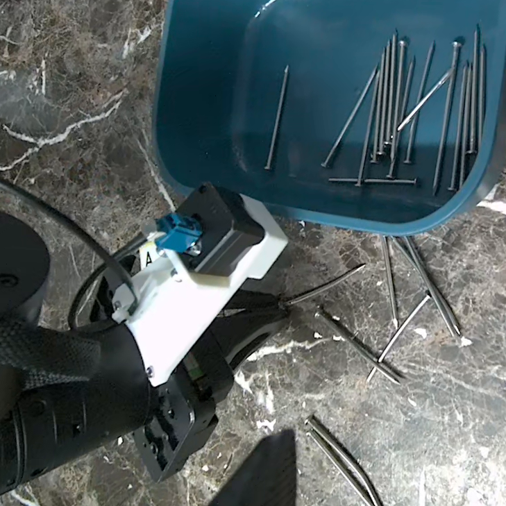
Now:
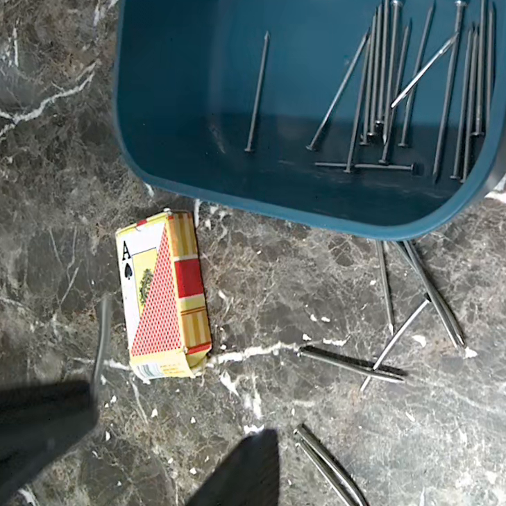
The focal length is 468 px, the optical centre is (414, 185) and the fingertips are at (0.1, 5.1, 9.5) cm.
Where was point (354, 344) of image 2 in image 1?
[361, 339]
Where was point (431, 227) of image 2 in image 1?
[431, 225]
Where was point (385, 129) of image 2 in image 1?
[392, 149]
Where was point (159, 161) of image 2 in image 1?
[191, 174]
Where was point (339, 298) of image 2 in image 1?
[348, 298]
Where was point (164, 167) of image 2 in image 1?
[195, 179]
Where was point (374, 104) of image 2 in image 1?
[382, 128]
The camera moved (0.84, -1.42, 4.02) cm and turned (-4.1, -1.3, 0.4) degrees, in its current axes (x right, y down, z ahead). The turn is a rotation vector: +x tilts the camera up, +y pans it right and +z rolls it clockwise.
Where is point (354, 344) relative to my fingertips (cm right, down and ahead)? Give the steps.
In image 1: (361, 339)
Lens distortion: small
With the camera's turn undone = (361, 339) rotated by (4.1, 1.3, -0.4) degrees = (374, 303)
Parallax in y = 303 - 344 = -41 px
Pixels from centre = 303 - 185 = 118 px
Depth = (focal length × move down - pixels from centre × move ahead) / parallax = (468 × (-1.42) - 118 × 4.02) / (-41) = (-664.56 - 474.36) / (-41) = -1138.92 / (-41) = 27.8 cm
Right of the camera ≈ -3.6 cm
Down from the camera ≈ 8.8 cm
Offset = (right, down, depth) - fingertips = (-3.6, 8.8, 27.8) - (0.1, 5.1, 9.5) = (-3.7, 3.7, 18.3) cm
If I closed now, would that point be between the fingertips? no
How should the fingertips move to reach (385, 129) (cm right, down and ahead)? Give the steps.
In image 1: (392, 149)
Lens distortion: small
With the camera's turn undone = (392, 149) rotated by (4.1, 1.3, -0.4) degrees = (402, 115)
Parallax in x = 402 - 385 = 17 px
Pixels from centre = 402 - 414 = -12 px
Depth = (focal length × move right - pixels from centre × move ahead) / parallax = (468 × 0.84 - (-12) × 4.02) / 17 = (393.12 - (-48.24)) / 17 = 441.36 / 17 = 26.0 cm
Right of the camera ≈ -1.6 cm
Down from the camera ≈ -2.9 cm
Offset = (right, down, depth) - fingertips = (-1.6, -2.9, 26.0) - (0.1, 5.1, 9.5) = (-1.7, -8.0, 16.5) cm
If I closed now, would that point be between the fingertips? no
